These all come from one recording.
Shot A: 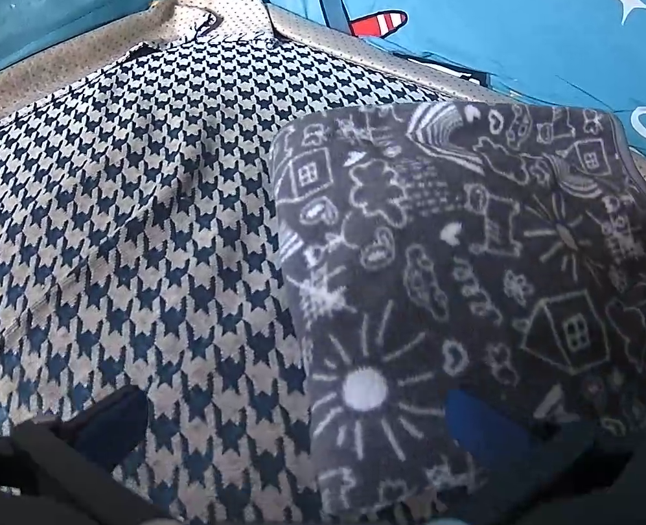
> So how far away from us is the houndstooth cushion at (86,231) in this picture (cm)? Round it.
approximately 29 centimetres
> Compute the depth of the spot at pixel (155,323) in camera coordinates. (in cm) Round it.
approximately 25 centimetres
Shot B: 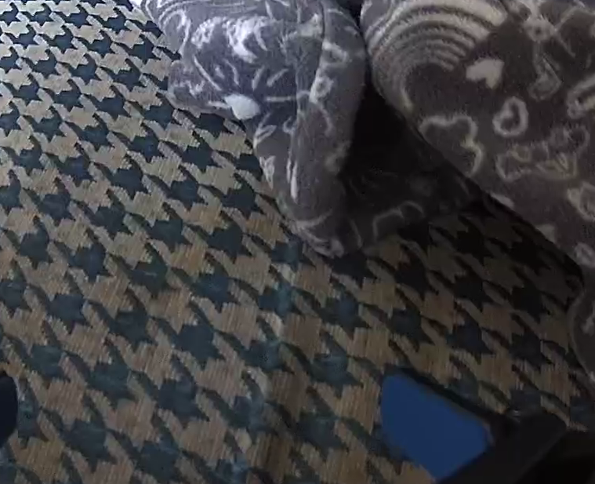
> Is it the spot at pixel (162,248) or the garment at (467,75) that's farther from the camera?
the spot at pixel (162,248)
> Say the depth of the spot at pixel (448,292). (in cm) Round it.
approximately 21 centimetres
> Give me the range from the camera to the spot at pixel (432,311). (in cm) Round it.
approximately 21 centimetres
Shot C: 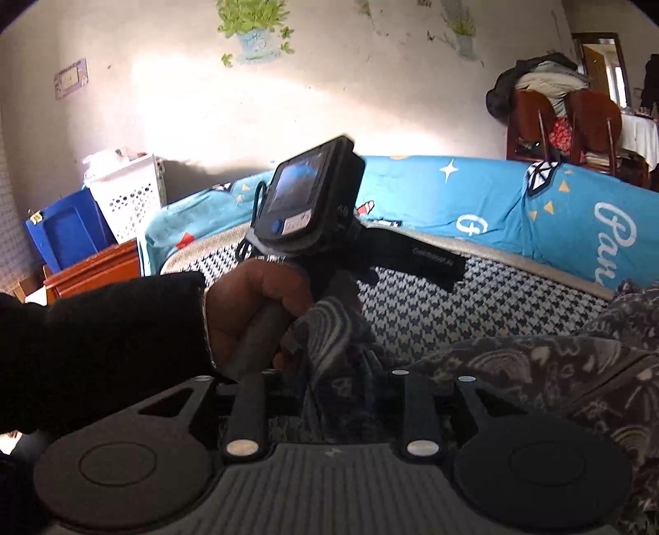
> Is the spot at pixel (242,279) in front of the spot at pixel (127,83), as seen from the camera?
yes
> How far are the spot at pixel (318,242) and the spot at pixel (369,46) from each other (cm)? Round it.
approximately 148 centimetres
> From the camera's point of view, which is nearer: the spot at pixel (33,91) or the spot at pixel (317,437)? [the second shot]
the spot at pixel (317,437)
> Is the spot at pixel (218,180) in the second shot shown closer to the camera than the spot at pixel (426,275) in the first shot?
no
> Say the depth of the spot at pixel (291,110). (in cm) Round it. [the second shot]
approximately 20 centimetres
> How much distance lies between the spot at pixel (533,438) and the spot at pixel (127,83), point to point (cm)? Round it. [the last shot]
approximately 147 centimetres
